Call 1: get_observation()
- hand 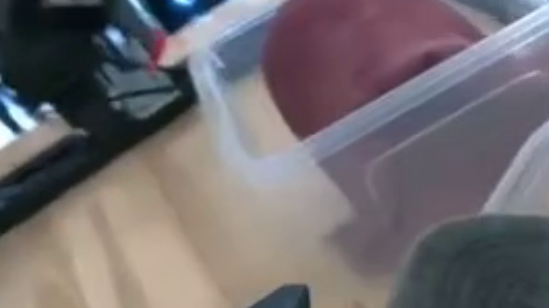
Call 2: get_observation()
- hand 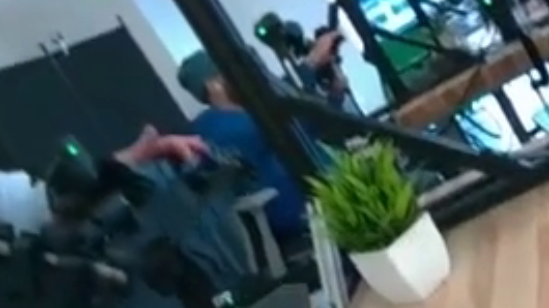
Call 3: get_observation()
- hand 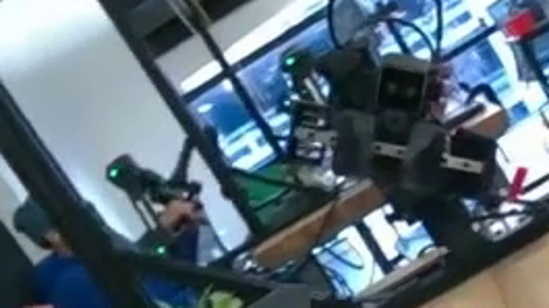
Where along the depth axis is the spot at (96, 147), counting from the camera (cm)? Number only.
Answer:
384.5
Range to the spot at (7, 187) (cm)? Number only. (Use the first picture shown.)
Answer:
76.9
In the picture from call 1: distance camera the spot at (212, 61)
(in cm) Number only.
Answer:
50.5
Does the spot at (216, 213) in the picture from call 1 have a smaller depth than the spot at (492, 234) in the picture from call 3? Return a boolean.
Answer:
true
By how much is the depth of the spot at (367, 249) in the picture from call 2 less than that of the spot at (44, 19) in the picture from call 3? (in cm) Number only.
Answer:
325.4
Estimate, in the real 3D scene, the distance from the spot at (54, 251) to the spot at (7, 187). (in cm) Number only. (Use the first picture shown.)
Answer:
12.4
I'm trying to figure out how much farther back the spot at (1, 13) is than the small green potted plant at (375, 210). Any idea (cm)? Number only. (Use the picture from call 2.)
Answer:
339.3
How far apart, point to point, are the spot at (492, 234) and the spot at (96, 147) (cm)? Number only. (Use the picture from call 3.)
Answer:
331.8
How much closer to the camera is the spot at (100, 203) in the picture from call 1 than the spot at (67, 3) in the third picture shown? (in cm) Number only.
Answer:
315.2
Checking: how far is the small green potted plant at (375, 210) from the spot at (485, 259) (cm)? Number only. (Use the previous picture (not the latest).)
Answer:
12.3
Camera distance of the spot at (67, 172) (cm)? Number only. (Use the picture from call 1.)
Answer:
75.2
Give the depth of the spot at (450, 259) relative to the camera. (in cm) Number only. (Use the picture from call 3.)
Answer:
75.7
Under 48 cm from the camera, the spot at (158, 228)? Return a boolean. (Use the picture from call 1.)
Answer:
false
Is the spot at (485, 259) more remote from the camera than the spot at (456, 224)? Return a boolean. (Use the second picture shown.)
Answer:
false
